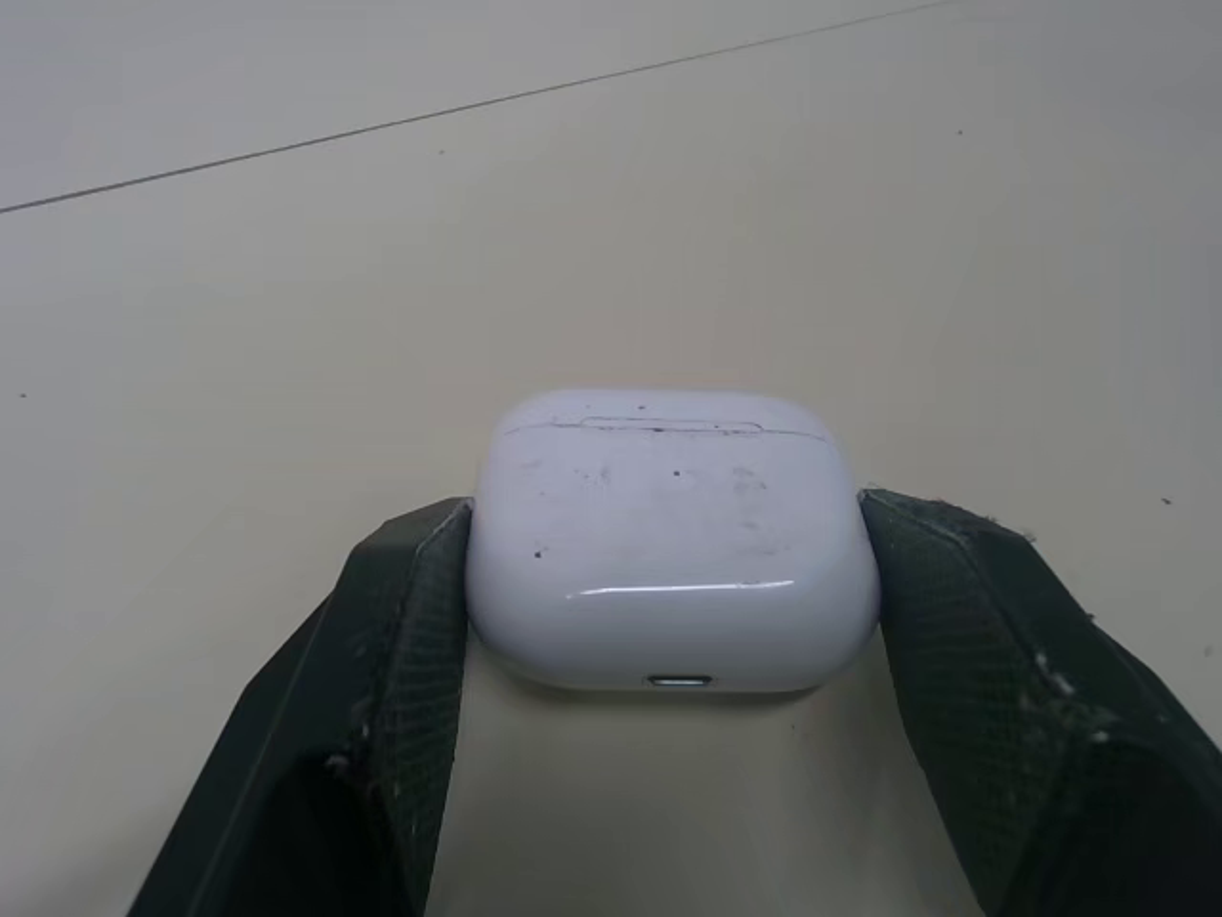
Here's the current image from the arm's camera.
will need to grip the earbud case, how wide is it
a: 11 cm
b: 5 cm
b
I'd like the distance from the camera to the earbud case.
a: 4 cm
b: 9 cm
b
